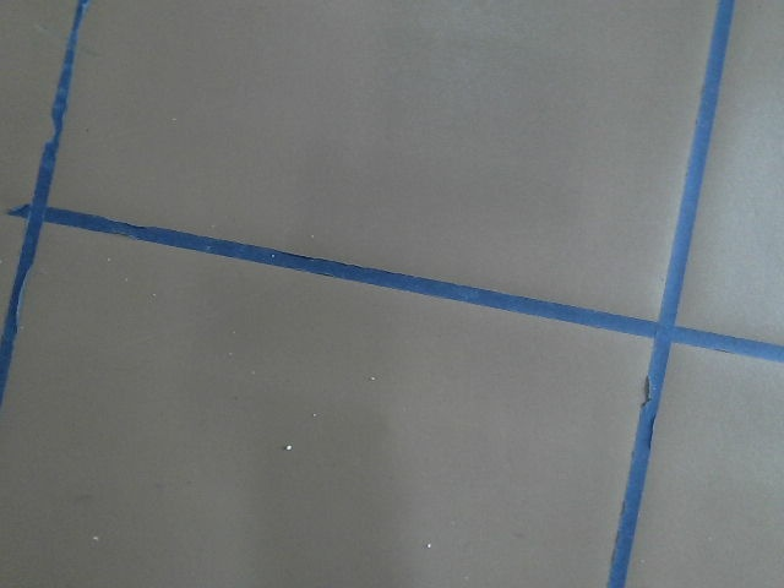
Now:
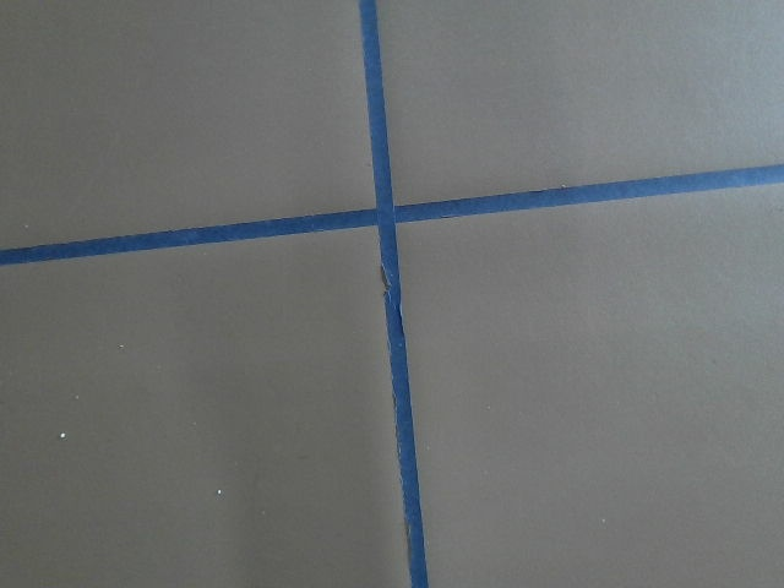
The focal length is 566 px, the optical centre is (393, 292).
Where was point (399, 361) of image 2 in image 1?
[638, 472]
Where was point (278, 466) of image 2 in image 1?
[493, 537]
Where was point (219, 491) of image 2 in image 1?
[429, 545]
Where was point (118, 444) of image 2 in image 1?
[342, 471]
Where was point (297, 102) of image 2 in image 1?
[611, 200]
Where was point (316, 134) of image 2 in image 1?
[621, 235]
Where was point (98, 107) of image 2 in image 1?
[417, 145]
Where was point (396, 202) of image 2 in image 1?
[678, 322]
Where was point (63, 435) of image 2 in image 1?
[289, 447]
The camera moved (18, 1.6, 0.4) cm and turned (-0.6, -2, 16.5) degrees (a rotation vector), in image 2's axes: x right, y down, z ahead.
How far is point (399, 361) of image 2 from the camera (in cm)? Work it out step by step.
Match in image 1: (638, 472)
Lens distortion: small
Corrected for the turn = (638, 472) rotated by (0.6, 2, -16.5) degrees = (702, 388)
Disparity in x = 702 - 399 = 303 px
Pixels from centre = 702 - 393 = 309 px
Depth = (focal length × move right - pixels from centre × move ahead) / disparity = (566 × 18 - 309 × 0.4) / 303 = (10188 - 123.6) / 303 = 10064.4 / 303 = 33.2 cm
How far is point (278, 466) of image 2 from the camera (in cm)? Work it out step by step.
Match in image 1: (493, 537)
Lens distortion: small
Corrected for the turn = (493, 537) rotated by (0.6, 2, -16.5) degrees = (578, 491)
Disparity in x = 578 - 278 = 300 px
Pixels from centre = 578 - 393 = 185 px
Depth = (focal length × move right - pixels from centre × move ahead) / disparity = (566 × 18 - 185 × 0.4) / 300 = (10188 - 74) / 300 = 10114 / 300 = 33.7 cm
